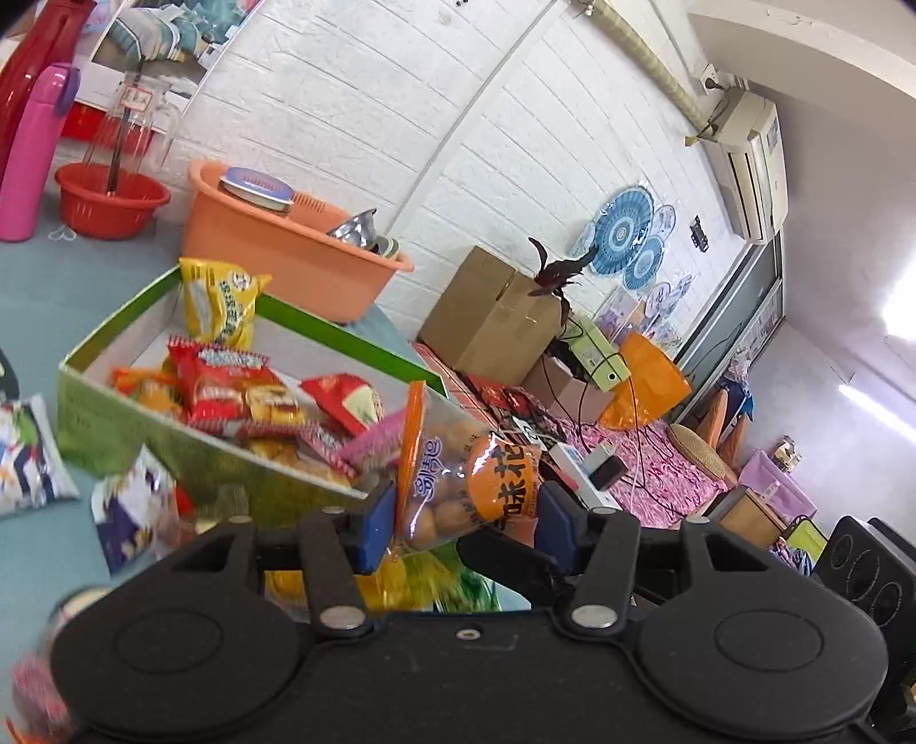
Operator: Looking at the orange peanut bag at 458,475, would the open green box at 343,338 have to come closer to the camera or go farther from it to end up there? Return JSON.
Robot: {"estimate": "closer"}
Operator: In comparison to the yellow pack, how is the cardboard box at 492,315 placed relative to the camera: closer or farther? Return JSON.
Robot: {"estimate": "farther"}
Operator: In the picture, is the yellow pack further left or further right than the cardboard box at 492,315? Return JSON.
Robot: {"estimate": "left"}
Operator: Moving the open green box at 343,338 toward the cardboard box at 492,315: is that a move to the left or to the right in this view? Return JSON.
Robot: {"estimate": "right"}
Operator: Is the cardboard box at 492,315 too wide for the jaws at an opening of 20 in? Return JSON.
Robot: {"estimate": false}
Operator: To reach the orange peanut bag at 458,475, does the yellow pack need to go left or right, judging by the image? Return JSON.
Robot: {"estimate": "right"}
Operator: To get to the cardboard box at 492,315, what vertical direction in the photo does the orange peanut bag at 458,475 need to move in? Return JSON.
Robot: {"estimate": "up"}
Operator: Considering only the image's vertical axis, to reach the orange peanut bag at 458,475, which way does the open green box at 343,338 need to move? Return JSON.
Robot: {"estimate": "down"}
